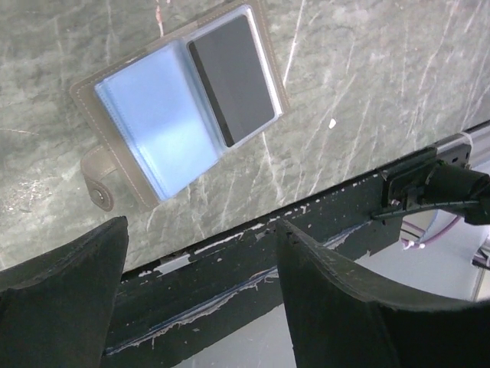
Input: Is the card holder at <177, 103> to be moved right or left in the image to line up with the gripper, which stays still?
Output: right
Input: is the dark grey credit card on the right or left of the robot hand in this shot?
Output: right
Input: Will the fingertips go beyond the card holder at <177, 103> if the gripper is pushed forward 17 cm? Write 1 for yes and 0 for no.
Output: 1
